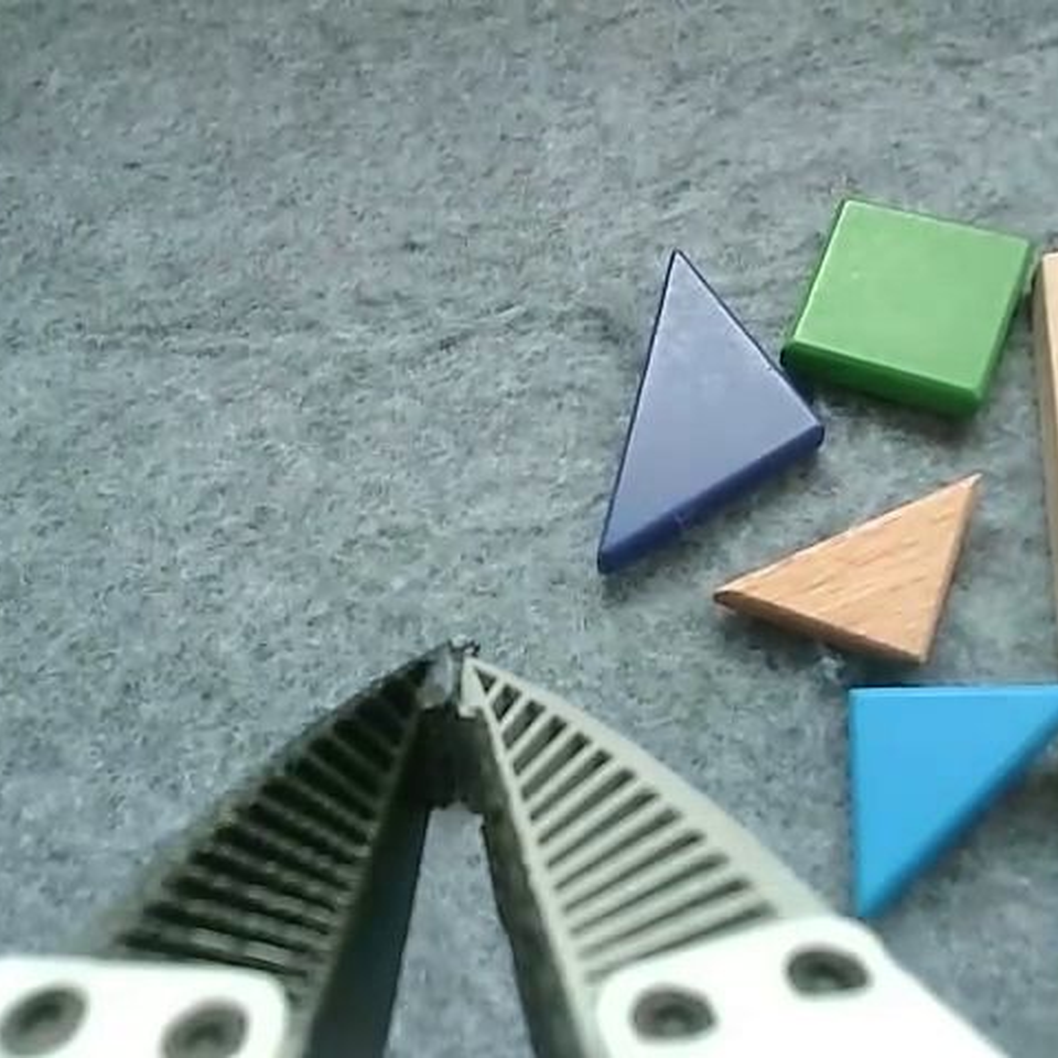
[request] In this image, is the green square narrower than 0.06 m?
(1) Yes
(2) No
[reply] 1
[request] How far from the blue triangle at (721, 419) is the green square at (913, 296)?
(1) 0.025 m
(2) 0.040 m
[reply] 2
[request] How far off is the green square from whoever took this picture?
(1) 0.088 m
(2) 0.352 m
(3) 0.176 m
(4) 0.703 m
[reply] 3
